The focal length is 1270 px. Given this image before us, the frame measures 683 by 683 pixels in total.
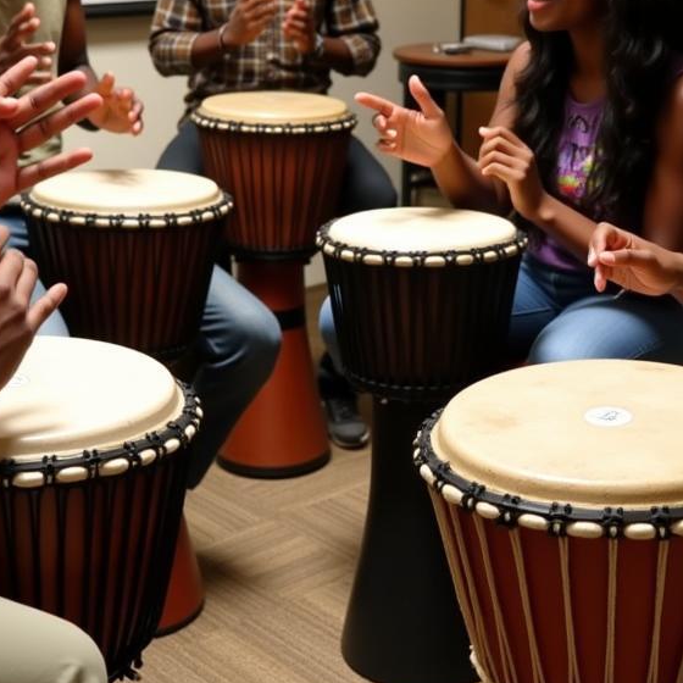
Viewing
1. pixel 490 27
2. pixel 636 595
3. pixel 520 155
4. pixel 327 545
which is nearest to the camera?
pixel 636 595

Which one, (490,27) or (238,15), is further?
(490,27)

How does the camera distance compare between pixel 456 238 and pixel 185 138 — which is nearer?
pixel 456 238

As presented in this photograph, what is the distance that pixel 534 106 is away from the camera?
2.52 m

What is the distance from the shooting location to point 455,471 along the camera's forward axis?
1.50 meters

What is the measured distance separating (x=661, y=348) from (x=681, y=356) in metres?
0.09

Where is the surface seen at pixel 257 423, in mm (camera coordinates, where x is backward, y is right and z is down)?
(-3277, -214, 209)

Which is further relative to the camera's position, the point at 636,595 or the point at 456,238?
the point at 456,238

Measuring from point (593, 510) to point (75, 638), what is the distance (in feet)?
1.83

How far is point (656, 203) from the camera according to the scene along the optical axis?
2.33m

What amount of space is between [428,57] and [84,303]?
229 cm

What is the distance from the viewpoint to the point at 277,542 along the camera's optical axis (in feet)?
9.67

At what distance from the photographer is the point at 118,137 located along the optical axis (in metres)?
4.30

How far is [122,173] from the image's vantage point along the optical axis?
266cm

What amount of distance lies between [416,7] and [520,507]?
4080 millimetres

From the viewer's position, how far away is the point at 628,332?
91.0 inches

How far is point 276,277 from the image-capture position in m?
3.36

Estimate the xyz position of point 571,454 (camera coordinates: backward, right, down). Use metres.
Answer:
(-1.46, 0.26, 0.13)

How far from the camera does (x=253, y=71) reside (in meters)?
3.58

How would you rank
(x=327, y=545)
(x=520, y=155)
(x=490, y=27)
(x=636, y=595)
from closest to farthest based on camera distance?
1. (x=636, y=595)
2. (x=520, y=155)
3. (x=327, y=545)
4. (x=490, y=27)

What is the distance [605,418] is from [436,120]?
3.39 feet

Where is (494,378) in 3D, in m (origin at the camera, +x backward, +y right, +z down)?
(-1.72, 0.21, 0.05)

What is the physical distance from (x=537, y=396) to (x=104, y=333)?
3.84ft
